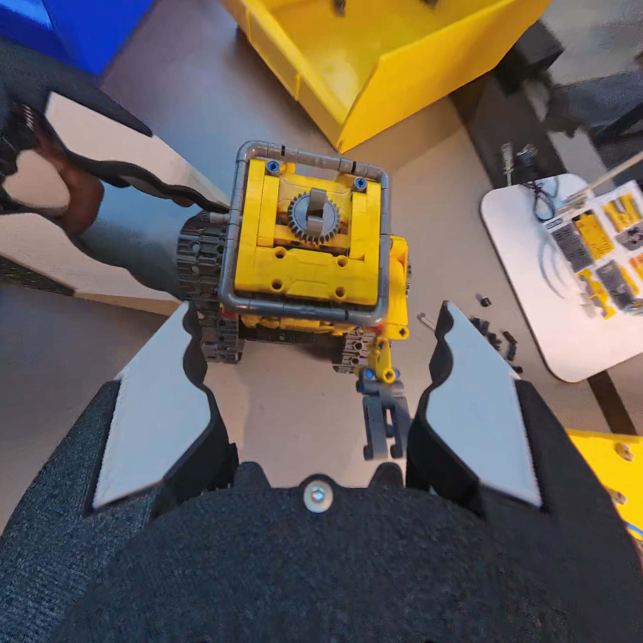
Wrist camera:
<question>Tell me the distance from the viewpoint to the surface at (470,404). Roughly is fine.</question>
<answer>8cm</answer>
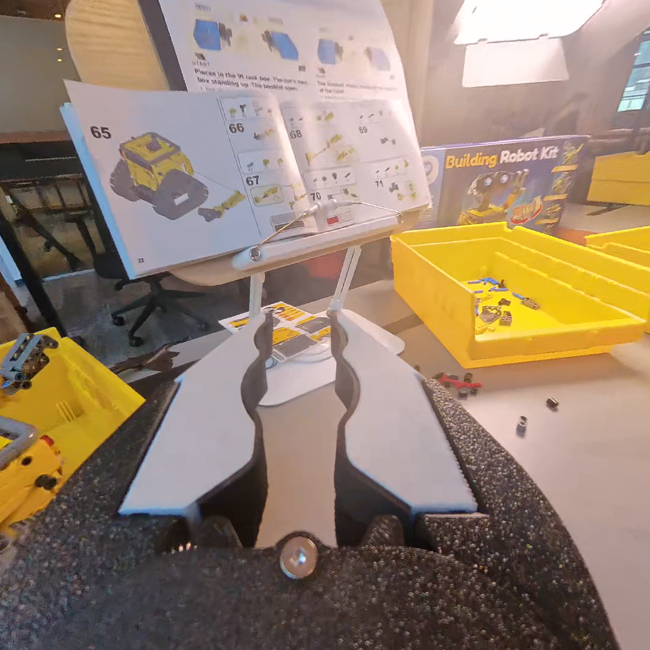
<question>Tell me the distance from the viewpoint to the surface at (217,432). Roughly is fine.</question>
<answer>8cm</answer>
